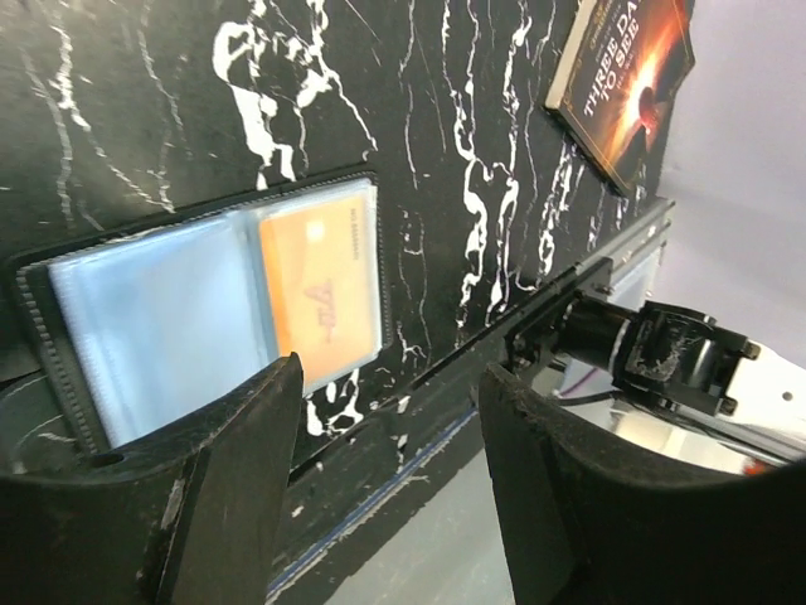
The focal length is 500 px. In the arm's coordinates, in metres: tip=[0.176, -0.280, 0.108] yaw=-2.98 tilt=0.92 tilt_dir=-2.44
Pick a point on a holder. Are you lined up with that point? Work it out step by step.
Holder: at (38, 316)
Where the gripper would land, going straight down: (235, 291)
Offset right in the picture: about -0.064 m
Offset up in the picture: about 0.009 m, after correcting for the viewing angle (in raw pixels, the point is below the landing spot)
Picture right, in the arm's axes = (cos(yaw), sin(yaw)) = (cos(-2.98), sin(-2.98)) = (-0.987, -0.161)
Picture up, in the arm's axes = (-sin(yaw), cos(yaw)) = (0.161, -0.987)
Move = offset right * picture right + offset up * picture up = -0.064 * (-0.987, -0.161) + 0.009 * (0.161, -0.987) = (0.065, 0.001) m
Target = tip + move = (0.176, -0.280) + (0.065, 0.001) = (0.241, -0.279) m
Length of the move = sqrt(0.065^2 + 0.001^2) = 0.065 m
Lined up (within 0.02 m)? 0.065 >= 0.02, so no
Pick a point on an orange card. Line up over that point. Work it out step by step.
Orange card: at (321, 284)
Where the gripper would land, going straight down: (235, 291)
Offset right in the picture: about 0.043 m
Offset up in the picture: about -0.009 m
Picture right, in the arm's axes = (cos(yaw), sin(yaw)) = (cos(-2.98), sin(-2.98)) = (-0.987, -0.161)
Picture up, in the arm's axes = (-sin(yaw), cos(yaw)) = (0.161, -0.987)
Move = offset right * picture right + offset up * picture up = 0.043 * (-0.987, -0.161) + (-0.009) * (0.161, -0.987) = (-0.044, 0.002) m
Target = tip + move = (0.176, -0.280) + (-0.044, 0.002) = (0.132, -0.278) m
Length of the move = sqrt((-0.044)^2 + 0.002^2) = 0.044 m
Lined up to begin with (within 0.02 m)? 0.044 >= 0.02, so no
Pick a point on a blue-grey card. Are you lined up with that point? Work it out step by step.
Blue-grey card: at (165, 316)
Where the gripper would land, going straight down: (235, 291)
Offset right in the picture: about -0.028 m
Offset up in the picture: about 0.000 m
Picture right, in the arm's axes = (cos(yaw), sin(yaw)) = (cos(-2.98), sin(-2.98)) = (-0.987, -0.161)
Picture up, in the arm's axes = (-sin(yaw), cos(yaw)) = (0.161, -0.987)
Move = offset right * picture right + offset up * picture up = -0.028 * (-0.987, -0.161) + 0.000 * (0.161, -0.987) = (0.028, 0.005) m
Target = tip + move = (0.176, -0.280) + (0.028, 0.005) = (0.204, -0.275) m
Length of the move = sqrt(0.028^2 + 0.005^2) = 0.028 m
Lined up (within 0.02 m)? 0.028 >= 0.02, so no
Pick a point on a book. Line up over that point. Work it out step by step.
Book: at (624, 82)
Where the gripper would land, going straight down: (235, 291)
Offset right in the picture: about 0.368 m
Offset up in the picture: about 0.071 m
Picture right, in the arm's axes = (cos(yaw), sin(yaw)) = (cos(-2.98), sin(-2.98)) = (-0.987, -0.161)
Picture up, in the arm's axes = (-sin(yaw), cos(yaw)) = (0.161, -0.987)
Move = offset right * picture right + offset up * picture up = 0.368 * (-0.987, -0.161) + 0.071 * (0.161, -0.987) = (-0.352, -0.129) m
Target = tip + move = (0.176, -0.280) + (-0.352, -0.129) = (-0.176, -0.409) m
Length of the move = sqrt((-0.352)^2 + (-0.129)^2) = 0.375 m
Lined up to begin with (within 0.02 m)? 0.375 >= 0.02, so no
